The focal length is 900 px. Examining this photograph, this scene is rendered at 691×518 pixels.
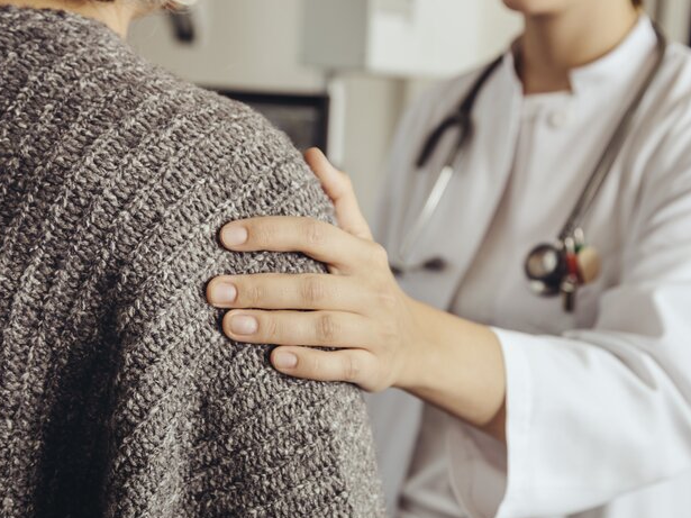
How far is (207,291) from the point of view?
58 centimetres

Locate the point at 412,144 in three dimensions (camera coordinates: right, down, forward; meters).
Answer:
(0.11, -0.18, 1.43)

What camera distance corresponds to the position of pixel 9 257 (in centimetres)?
57

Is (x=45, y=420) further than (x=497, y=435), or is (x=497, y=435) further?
(x=497, y=435)

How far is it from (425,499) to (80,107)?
0.79 meters

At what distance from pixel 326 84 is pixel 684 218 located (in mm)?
1400

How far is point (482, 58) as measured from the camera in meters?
2.82

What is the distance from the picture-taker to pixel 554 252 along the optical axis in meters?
1.10

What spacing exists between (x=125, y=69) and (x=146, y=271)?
146 mm

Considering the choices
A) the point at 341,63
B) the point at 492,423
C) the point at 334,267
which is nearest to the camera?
the point at 334,267

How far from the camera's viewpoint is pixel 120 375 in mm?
562

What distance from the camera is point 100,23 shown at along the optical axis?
0.64 m

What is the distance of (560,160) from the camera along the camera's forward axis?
123 cm

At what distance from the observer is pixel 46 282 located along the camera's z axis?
0.57 metres

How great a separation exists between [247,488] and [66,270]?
18cm

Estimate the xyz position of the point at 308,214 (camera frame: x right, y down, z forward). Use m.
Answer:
(-0.03, -0.03, 0.63)

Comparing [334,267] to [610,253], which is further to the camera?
[610,253]

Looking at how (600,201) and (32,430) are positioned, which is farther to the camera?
(600,201)

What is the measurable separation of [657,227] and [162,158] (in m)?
0.66

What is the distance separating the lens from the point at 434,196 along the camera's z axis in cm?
128

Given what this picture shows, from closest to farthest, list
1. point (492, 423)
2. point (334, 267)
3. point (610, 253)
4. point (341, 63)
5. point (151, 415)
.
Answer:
1. point (151, 415)
2. point (334, 267)
3. point (492, 423)
4. point (610, 253)
5. point (341, 63)

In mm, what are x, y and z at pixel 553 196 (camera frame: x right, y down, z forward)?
(279, -84, 1203)

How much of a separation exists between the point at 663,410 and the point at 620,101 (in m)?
0.46
